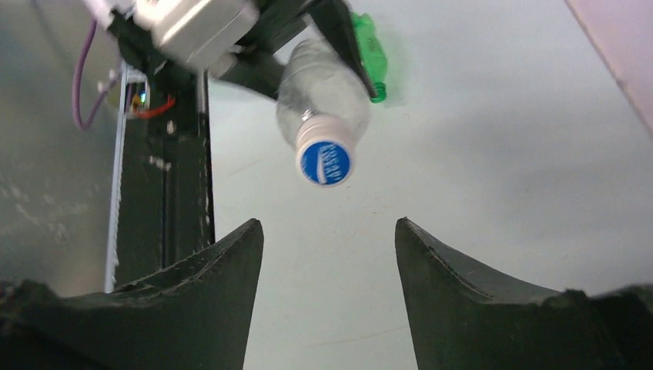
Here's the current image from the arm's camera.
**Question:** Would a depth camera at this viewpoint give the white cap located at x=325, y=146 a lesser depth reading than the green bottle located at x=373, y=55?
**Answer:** yes

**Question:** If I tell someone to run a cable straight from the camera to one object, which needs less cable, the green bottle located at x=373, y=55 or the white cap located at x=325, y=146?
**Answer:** the white cap

